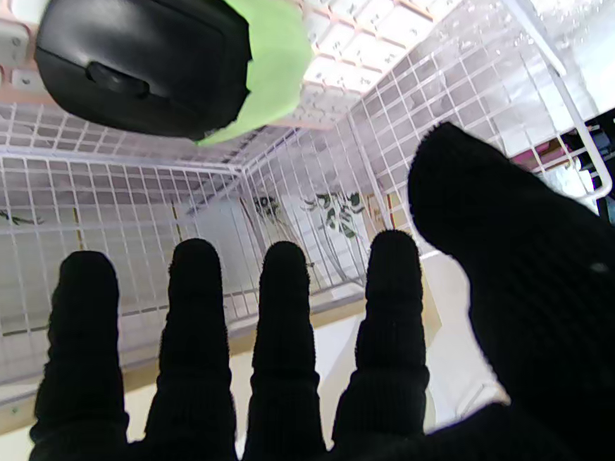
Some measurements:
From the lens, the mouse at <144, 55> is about 122 mm away.
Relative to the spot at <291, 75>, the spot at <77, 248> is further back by 223 mm.
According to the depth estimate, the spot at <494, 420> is 53 mm from the camera.
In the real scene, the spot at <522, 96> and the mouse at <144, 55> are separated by 482 mm, point to point.
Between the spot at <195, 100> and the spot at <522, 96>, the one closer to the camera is the spot at <195, 100>.
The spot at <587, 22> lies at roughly 352 mm from the camera.
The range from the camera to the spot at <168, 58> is 124 mm.
